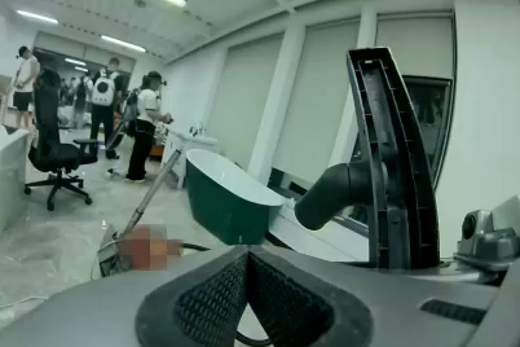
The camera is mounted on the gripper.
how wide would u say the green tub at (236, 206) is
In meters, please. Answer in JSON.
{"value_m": 0.97}
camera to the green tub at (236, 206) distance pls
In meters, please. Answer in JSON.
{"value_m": 1.62}
